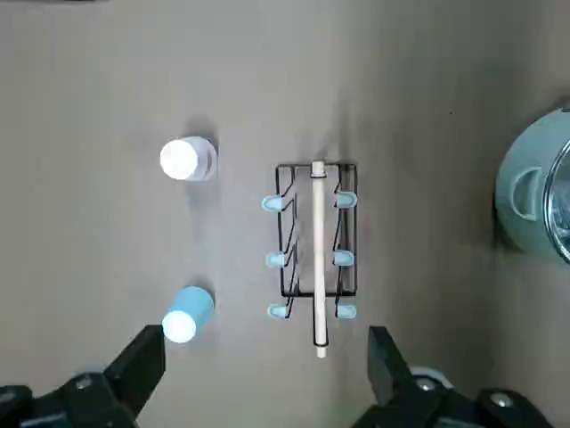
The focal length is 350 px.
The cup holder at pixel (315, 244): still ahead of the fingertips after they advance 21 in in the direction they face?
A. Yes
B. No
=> B
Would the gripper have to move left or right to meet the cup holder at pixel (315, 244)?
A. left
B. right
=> B
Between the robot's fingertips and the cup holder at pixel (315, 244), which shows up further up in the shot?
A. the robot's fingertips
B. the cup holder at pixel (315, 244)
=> B
